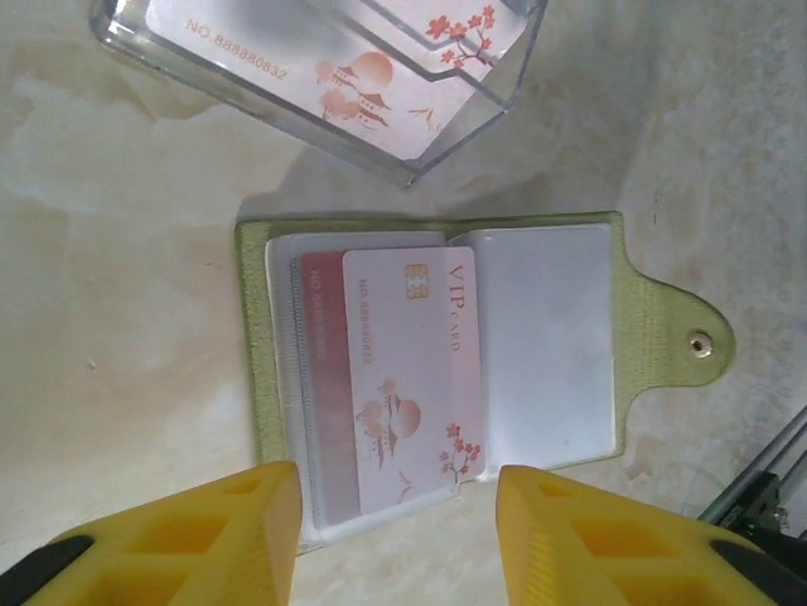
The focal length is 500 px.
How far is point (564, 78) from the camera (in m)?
0.24
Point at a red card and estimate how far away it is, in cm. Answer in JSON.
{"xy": [320, 379], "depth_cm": 15.1}
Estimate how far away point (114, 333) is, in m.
0.13
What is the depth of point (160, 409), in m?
0.13
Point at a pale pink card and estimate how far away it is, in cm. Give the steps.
Pixel: (410, 379)
Edges: (408, 248), (422, 505)
Size in the image = √((422 − 408)² + (505 − 248)²) = 257 px
Physical size ≈ 8.9 cm
Distance = focal length × physical size / size in the image = 500 × 8.9 / 257 = 17.3 cm
